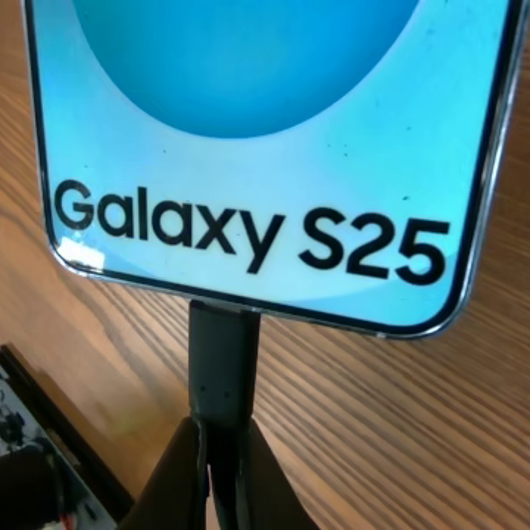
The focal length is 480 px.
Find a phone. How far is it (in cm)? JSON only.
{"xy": [271, 131], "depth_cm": 6.4}
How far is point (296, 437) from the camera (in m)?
0.272
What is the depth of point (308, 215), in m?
0.065
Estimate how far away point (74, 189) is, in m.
0.080
